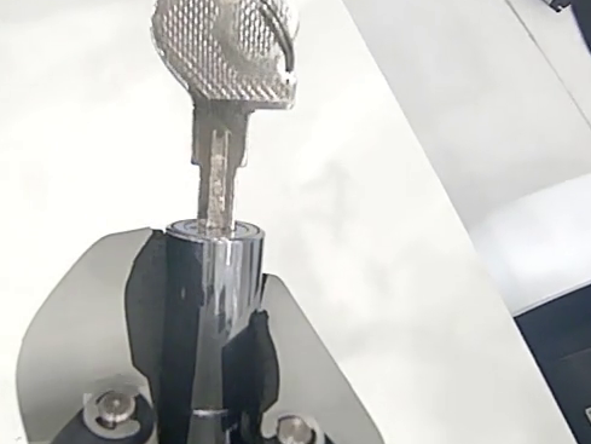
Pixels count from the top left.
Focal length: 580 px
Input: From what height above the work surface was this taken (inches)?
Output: 14.7
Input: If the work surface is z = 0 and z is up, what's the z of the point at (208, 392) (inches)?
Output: 10.5
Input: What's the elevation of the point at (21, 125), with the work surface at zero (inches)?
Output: 0.0
